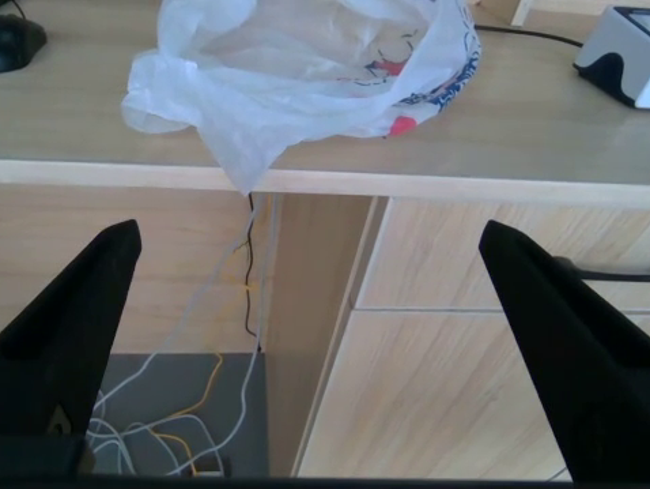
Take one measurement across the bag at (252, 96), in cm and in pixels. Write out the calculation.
Physical span ≈ 21.8 cm
Edges: (127, 96), (454, 96)
Apparent span = 454 - 127 = 327 px
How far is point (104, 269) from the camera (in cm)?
10.6
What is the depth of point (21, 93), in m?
0.335
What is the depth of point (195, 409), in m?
1.083
